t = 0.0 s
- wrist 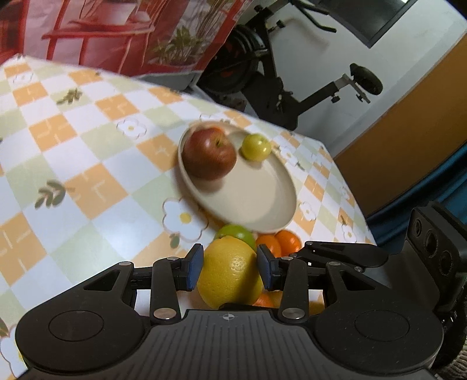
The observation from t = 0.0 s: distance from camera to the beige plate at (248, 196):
31.4 cm.
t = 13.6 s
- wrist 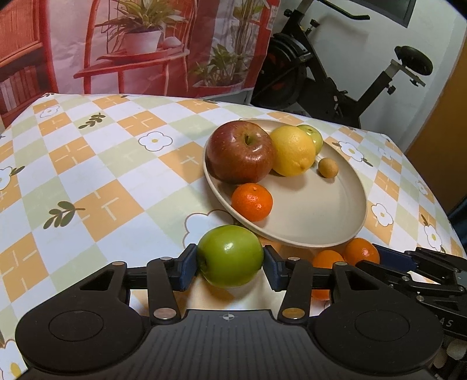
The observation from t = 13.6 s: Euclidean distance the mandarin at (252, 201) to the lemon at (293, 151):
7.4 cm.
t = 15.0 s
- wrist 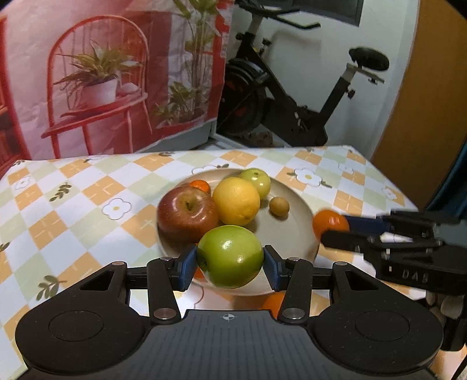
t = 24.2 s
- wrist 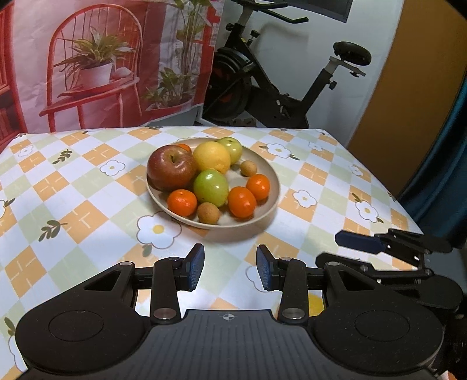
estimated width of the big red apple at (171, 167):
6.6 cm.
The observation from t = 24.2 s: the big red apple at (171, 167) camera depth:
26.4 cm.
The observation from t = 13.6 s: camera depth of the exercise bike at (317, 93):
104.3 cm.
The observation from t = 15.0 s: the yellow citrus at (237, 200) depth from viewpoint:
23.9 cm.
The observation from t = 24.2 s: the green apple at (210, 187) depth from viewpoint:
26.8 cm.
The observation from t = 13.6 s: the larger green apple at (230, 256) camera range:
12.6 cm.
